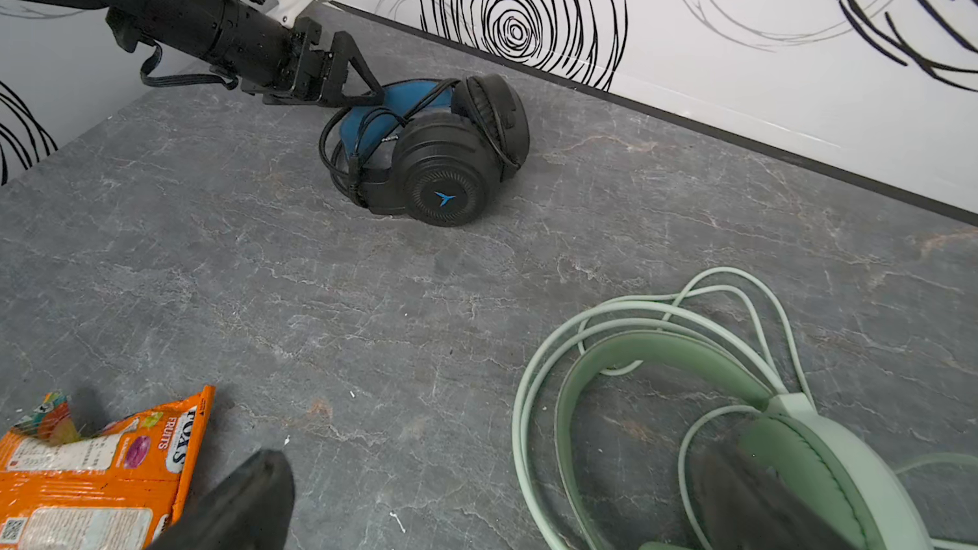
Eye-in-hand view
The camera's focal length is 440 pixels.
Q: Which way would a fan aimed from the black headphones at pixel (445, 169) at the mint-green headphones at pixel (843, 458) push the air, right or left as seen by the camera?
(a) left
(b) right
A: (b) right
Q: If this photo were mirrored top-to-bottom, would the black headphones at pixel (445, 169) appear on the left or right of the mint-green headphones at pixel (843, 458)?
(a) right
(b) left
A: (b) left
Q: Using top-left origin pixel coordinates, which of the black headphones at pixel (445, 169) or the mint-green headphones at pixel (843, 458) has the maximum vertical coordinate?
(a) the mint-green headphones
(b) the black headphones
A: (a) the mint-green headphones
